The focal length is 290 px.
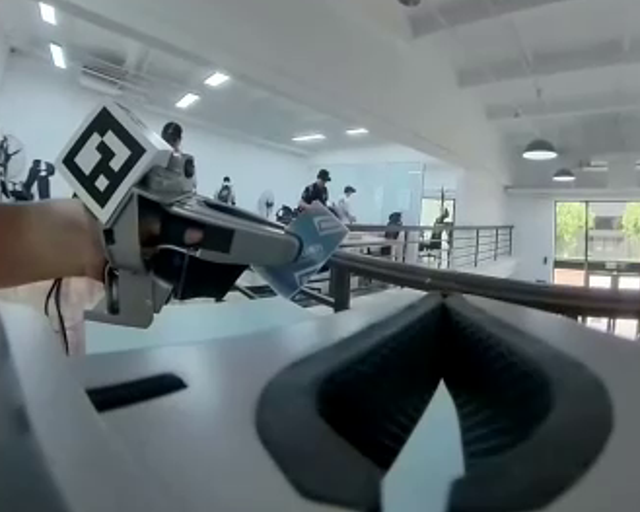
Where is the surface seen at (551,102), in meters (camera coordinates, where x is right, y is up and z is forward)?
(3.969, 2.564, 3.539)

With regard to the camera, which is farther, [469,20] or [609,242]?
[609,242]

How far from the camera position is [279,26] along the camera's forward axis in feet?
7.668

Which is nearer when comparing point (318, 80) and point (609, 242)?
point (318, 80)

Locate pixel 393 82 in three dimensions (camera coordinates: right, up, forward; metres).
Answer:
(0.840, 2.227, 3.312)

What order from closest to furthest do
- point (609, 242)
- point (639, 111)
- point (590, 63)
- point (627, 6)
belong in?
point (627, 6) < point (590, 63) < point (639, 111) < point (609, 242)

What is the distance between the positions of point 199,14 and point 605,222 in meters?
7.574

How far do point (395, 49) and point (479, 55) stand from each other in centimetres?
140.0

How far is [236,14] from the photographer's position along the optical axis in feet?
6.850

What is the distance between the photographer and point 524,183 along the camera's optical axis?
5.250 m

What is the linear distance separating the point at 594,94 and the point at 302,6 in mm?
4852

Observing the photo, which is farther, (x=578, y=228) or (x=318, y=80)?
(x=578, y=228)

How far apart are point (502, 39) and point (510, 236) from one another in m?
4.296

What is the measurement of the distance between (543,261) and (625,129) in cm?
343.3

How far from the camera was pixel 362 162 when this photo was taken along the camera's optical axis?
19.566ft

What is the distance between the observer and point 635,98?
236.2 centimetres

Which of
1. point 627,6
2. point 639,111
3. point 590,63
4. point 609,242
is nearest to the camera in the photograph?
point 627,6

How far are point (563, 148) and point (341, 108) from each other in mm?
5250

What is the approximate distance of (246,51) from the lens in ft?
7.302

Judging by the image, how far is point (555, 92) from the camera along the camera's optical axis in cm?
324.2

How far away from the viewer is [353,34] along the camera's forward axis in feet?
9.246

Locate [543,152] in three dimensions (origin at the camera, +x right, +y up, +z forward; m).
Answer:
(2.903, 1.236, 2.936)

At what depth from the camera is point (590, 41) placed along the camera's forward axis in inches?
77.81
